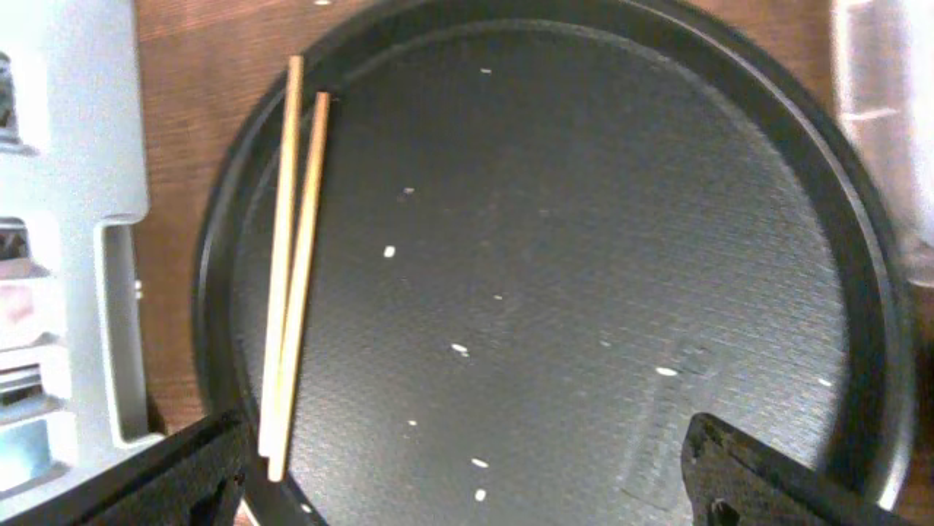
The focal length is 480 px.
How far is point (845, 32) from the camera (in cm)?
19.3
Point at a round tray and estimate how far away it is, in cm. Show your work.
Location: (604, 268)
Opposite edges: (315, 262), (892, 262)
Size in the image = 892 − 315 = 577 px
Real size ≈ 27.2 cm
Distance = focal length × real size ÷ size in the image = 480 × 27.2 ÷ 577 = 22.6 cm
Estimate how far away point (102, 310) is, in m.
0.30
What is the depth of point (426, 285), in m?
0.26
